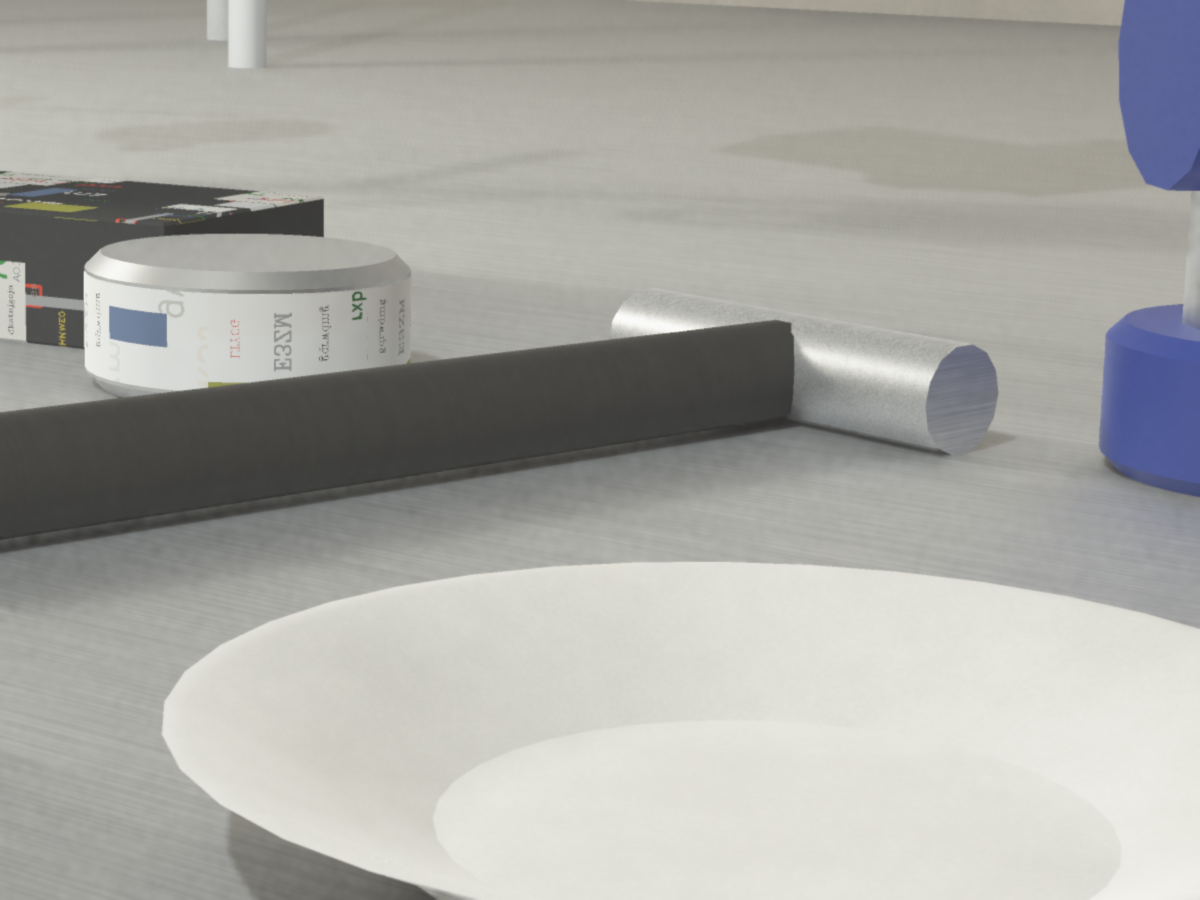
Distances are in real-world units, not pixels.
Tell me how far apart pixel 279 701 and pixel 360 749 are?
0.013m

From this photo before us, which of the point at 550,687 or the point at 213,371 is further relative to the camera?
the point at 213,371

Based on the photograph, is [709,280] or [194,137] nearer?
[709,280]

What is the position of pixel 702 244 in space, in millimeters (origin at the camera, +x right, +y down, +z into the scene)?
(39, -79, 1033)

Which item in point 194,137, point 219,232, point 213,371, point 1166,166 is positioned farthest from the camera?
point 194,137

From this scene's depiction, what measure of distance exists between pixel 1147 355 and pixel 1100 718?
22.1 cm

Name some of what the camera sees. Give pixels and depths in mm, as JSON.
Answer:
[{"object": "can", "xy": [241, 310], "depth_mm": 667}]

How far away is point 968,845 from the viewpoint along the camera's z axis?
14.30 inches

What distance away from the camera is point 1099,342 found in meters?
0.822

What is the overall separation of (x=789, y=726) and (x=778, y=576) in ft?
0.121

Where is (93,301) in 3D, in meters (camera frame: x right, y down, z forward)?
(-0.129, -0.038, 0.688)

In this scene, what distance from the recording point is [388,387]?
1.917ft

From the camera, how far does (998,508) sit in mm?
588

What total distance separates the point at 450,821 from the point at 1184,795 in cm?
10.1

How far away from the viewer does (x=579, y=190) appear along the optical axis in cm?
121.4

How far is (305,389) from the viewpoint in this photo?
1.877ft

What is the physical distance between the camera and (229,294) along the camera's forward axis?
666mm

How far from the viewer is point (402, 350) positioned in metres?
0.702
